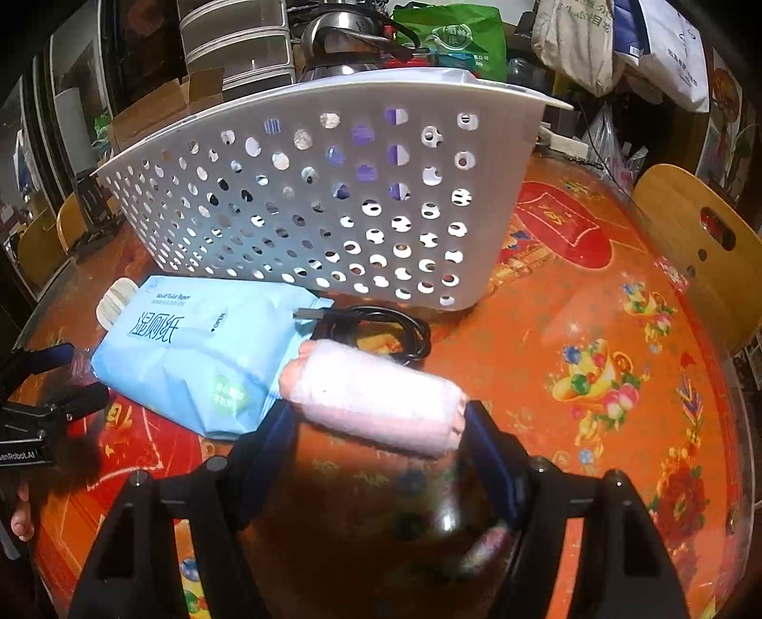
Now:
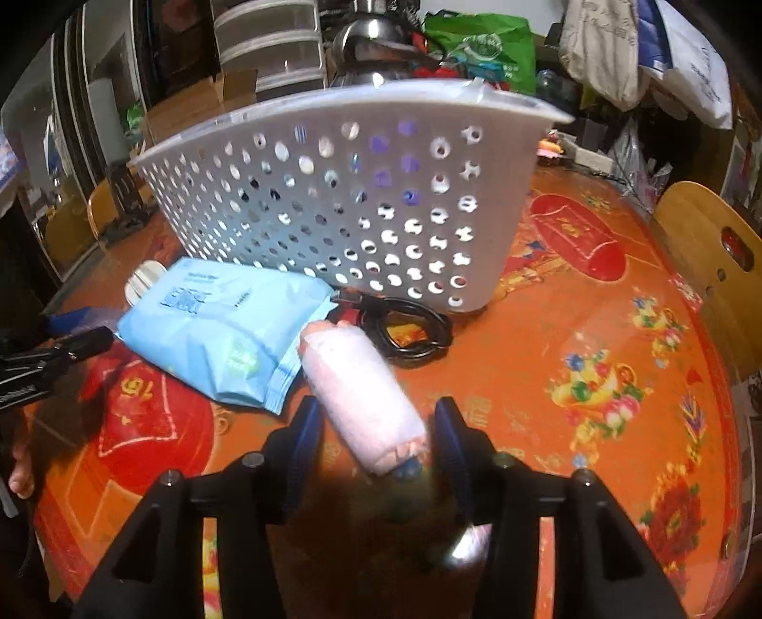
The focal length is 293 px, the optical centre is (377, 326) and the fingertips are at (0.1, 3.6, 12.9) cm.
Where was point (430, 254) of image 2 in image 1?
[420, 251]
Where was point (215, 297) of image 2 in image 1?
[189, 322]
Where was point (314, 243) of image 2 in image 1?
[292, 246]
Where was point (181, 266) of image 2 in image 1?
[149, 286]
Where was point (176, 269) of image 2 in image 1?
[145, 291]
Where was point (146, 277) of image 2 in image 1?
[116, 299]
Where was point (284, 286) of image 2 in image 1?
[263, 302]
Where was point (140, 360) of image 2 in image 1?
[118, 391]
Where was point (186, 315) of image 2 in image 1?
[160, 345]
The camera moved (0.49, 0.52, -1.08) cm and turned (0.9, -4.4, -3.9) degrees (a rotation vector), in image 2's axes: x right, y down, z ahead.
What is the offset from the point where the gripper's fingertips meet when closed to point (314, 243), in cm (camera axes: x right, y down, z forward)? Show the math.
In image 1: (292, 246)
Lens distortion: small
Without the rotation = (292, 246) rotated by (-0.9, 4.4, 3.9) degrees = (322, 248)
Shift in x = 322 - 314 = 8 px, too small to triangulate
Depth ~ 15.3 cm
Right of the camera ~ -3.5 cm
Down from the camera ~ -4.6 cm
From the fingertips = (right, down, depth) - fingertips = (-3.5, -4.6, 15.3) - (0.1, 3.6, 12.9) = (-3.6, -8.2, 2.4) cm
Would the fingertips close on that exact spot? no
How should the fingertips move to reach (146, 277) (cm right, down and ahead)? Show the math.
In image 1: (116, 299)
Lens distortion: too large to triangulate
Depth ~ 17.7 cm
Right of the camera ~ -18.4 cm
Down from the camera ~ -3.9 cm
From the fingertips = (right, down, depth) - fingertips = (-18.4, -3.9, 17.7) - (0.1, 3.6, 12.9) = (-18.5, -7.5, 4.8) cm
Would the fingertips close on that exact spot? no
